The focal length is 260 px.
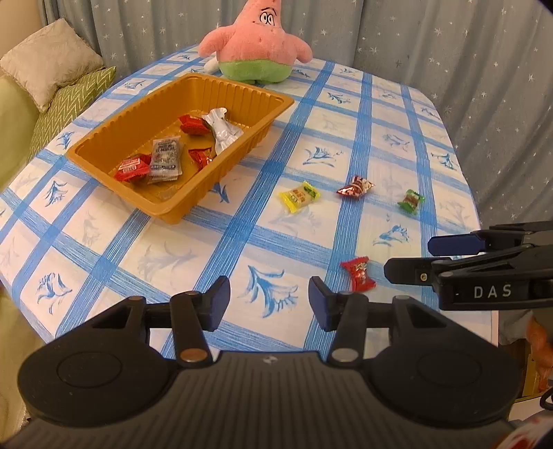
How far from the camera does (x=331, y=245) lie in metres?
0.278

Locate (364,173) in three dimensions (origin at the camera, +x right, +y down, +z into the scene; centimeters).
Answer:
(13.8, -6.6, 35.7)

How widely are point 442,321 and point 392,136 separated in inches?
17.35

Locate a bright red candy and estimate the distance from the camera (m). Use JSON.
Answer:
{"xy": [358, 274], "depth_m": 0.238}

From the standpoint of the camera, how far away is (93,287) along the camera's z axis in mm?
222

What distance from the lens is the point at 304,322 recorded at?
0.224 metres

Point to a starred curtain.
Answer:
(467, 52)

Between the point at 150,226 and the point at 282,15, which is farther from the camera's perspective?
the point at 282,15

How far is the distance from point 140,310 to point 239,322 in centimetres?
15.5

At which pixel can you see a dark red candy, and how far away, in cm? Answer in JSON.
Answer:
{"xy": [356, 187], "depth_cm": 31.3}

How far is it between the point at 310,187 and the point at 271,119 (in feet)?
0.330

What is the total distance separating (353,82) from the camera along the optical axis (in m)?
0.578

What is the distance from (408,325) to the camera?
6.8 cm

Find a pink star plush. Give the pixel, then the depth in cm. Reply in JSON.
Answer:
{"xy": [258, 45], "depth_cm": 40.9}

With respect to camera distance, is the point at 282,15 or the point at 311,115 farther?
the point at 282,15

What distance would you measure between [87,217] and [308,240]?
0.917 ft

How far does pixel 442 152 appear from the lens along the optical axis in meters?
0.414

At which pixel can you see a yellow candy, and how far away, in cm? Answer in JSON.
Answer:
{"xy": [300, 196], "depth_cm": 30.3}

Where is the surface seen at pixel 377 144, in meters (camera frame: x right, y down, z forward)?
(0.185, -0.128, 0.403)

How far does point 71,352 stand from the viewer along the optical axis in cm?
4.8

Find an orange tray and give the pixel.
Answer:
(194,204)

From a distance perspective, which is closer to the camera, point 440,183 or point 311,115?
point 440,183

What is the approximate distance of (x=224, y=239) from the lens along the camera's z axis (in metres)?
0.273
